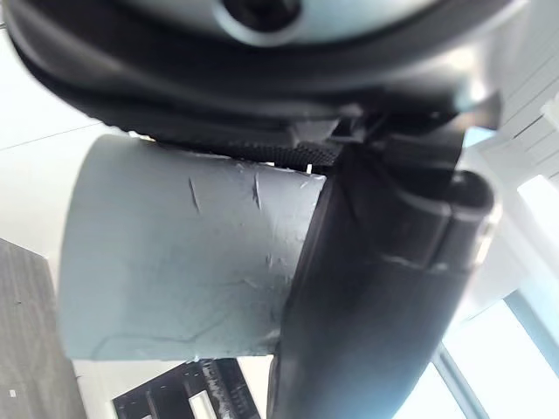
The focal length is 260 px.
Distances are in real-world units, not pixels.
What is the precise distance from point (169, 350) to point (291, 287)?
0.04 meters

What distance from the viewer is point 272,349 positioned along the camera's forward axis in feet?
0.27

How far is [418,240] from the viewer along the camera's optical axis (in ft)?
0.17

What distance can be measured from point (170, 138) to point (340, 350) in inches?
2.81

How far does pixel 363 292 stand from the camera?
0.195 ft

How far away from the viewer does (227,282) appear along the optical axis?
0.08 m

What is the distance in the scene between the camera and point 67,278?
0.232 feet

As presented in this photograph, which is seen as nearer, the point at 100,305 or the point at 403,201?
the point at 403,201

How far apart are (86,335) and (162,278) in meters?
0.02

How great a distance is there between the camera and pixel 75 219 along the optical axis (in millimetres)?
72

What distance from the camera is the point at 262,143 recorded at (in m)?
0.07

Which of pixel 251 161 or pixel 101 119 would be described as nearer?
pixel 101 119

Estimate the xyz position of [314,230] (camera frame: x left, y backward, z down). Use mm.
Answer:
(-5, -67, 2)

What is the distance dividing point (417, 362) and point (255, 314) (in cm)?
4.5

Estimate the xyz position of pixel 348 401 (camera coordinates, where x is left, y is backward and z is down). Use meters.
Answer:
(-0.015, -0.070, 0.048)

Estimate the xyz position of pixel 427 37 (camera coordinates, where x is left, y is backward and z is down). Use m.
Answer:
(-0.022, -0.043, -0.030)

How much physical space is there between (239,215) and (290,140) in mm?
31

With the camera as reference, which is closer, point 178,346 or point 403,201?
point 403,201

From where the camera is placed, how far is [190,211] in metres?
0.08

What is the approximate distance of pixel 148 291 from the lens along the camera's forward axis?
0.07 meters
